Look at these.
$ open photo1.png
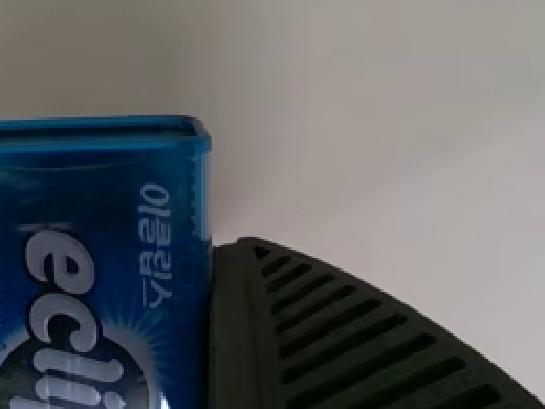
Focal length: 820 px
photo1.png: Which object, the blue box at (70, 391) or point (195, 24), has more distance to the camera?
When the blue box at (70, 391) and point (195, 24) are compared by camera distance, the farther is point (195, 24).

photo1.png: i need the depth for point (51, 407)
Measured from the camera, point (51, 407) is 110 mm away.

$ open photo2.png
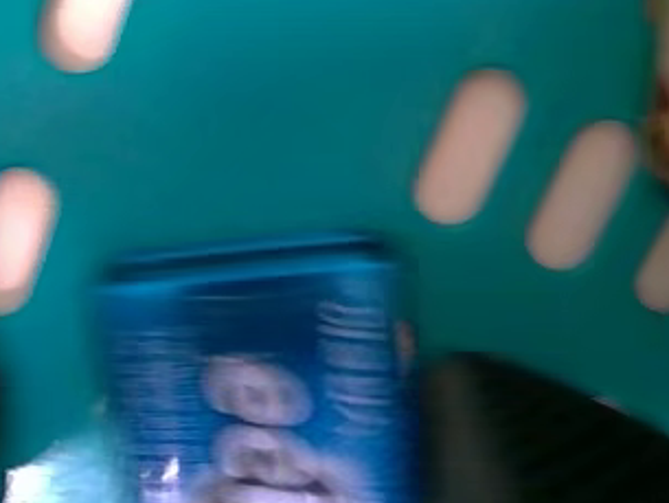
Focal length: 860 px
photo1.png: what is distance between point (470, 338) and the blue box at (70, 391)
The blue box at (70, 391) lies at a distance from point (470, 338) of about 88 mm.

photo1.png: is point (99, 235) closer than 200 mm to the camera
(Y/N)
Y.

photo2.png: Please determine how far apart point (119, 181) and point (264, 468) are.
distance from point (119, 181) to point (264, 468) is roughly 45 mm

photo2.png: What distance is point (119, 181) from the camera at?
The z-distance from the camera to point (119, 181) is 119 mm.

